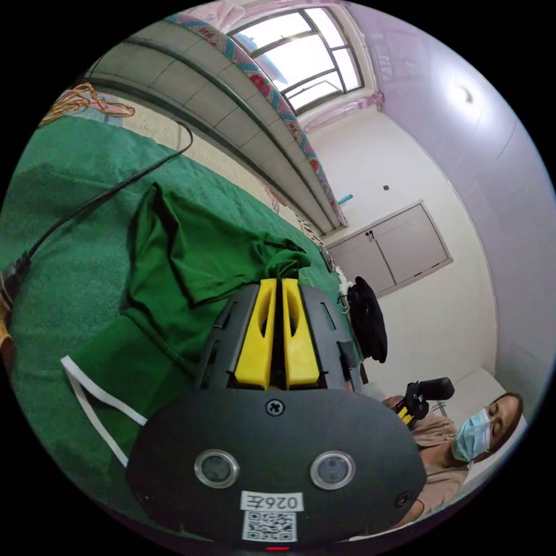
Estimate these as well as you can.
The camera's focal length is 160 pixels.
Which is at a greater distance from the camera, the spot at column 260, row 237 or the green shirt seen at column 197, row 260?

the spot at column 260, row 237

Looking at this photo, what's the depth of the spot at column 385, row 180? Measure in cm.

221.7 centimetres

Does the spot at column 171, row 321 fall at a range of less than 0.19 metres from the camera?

yes

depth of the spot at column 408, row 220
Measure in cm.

214.2 centimetres

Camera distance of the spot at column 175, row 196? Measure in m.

0.184 metres

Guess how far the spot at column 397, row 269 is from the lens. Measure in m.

2.274 metres

